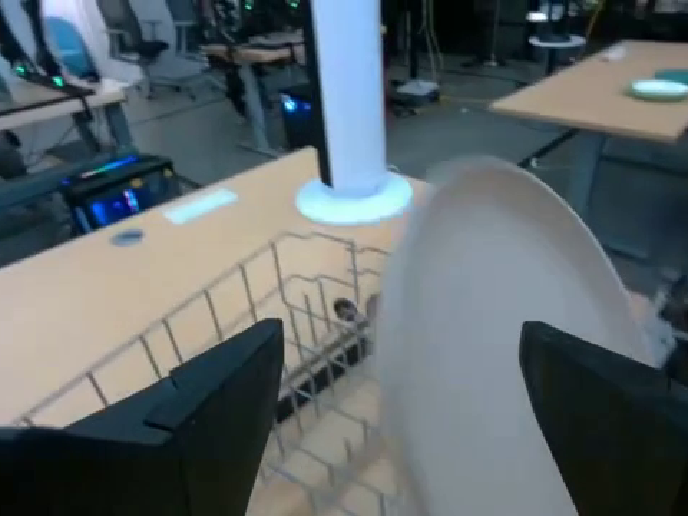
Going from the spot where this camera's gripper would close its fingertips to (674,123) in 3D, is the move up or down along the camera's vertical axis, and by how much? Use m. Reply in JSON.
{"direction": "up", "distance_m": 0.516}

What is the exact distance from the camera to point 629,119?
1.732 meters

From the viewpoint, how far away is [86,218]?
2.139 meters

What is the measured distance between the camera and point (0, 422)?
0.661 m

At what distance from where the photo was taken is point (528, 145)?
3314 mm

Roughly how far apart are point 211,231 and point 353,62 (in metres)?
0.492

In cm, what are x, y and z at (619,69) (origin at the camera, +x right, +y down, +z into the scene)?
(141.0, -96.4, 230.8)

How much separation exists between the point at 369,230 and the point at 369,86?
30.7 cm

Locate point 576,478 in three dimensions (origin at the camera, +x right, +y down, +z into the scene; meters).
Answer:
(0.042, 0.040, 0.082)

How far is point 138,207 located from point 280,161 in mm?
1176

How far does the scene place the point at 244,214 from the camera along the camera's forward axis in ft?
3.785

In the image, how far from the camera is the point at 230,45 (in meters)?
3.625

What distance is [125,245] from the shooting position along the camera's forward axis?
3.525 feet

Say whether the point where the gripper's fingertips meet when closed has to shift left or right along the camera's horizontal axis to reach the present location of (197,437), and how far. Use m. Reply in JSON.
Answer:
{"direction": "left", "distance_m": 0.034}

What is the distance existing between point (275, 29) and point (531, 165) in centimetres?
223.6

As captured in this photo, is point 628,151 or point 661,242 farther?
point 628,151

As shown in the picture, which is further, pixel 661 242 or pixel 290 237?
pixel 661 242

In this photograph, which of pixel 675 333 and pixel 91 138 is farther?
pixel 91 138

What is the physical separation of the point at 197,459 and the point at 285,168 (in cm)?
136.9

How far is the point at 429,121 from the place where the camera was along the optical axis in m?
3.908

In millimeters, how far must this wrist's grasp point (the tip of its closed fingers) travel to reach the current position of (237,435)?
46

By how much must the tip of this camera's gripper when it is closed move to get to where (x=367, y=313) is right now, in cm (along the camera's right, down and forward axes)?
(2.5, 7.1, 65.7)

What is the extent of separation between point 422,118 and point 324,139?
3175 millimetres

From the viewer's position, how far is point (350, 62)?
0.953 metres

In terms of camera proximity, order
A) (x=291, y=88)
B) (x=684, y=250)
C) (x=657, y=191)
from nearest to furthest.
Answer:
(x=684, y=250) < (x=657, y=191) < (x=291, y=88)

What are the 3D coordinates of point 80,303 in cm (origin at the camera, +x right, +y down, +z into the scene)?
(-49.8, 8.6, 89.3)

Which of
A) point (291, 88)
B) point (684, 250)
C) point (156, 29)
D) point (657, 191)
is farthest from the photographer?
point (156, 29)
